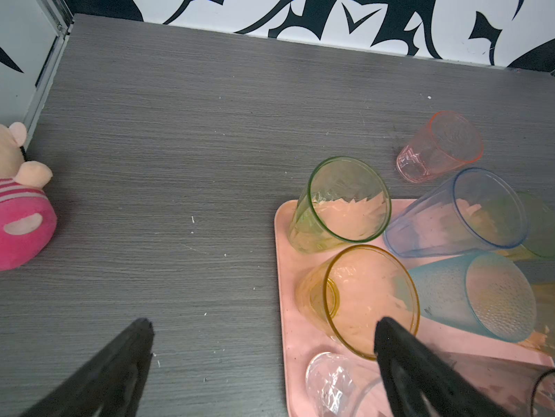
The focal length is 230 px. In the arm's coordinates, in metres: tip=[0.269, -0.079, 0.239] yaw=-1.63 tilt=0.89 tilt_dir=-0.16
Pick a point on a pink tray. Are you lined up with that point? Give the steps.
Pink tray: pixel (305, 341)
Spot straight below the gripper: (236, 319)
Gap right in the image ≈ 0.090 m
Gap up in the image ≈ -0.025 m
Image right, in the arm's axes = (cos(yaw), sin(yaw)) = (cos(-1.63), sin(-1.63)) = (-0.059, -0.998)
Image up, in the arm's axes = (-sin(yaw), cos(yaw)) = (0.998, -0.059)
Move = gap right × image right + gap up × image up = 0.090 × (-0.059, -0.998) + (-0.025) × (0.998, -0.059) = (-0.030, -0.088) m
New position = tip + move = (0.269, -0.079) + (-0.030, -0.088) = (0.239, -0.167) m
Distance to move = √((-0.030)² + (-0.088)²) = 0.093 m
Lined up (within 0.02 m)? 0.093 ≥ 0.02, so no
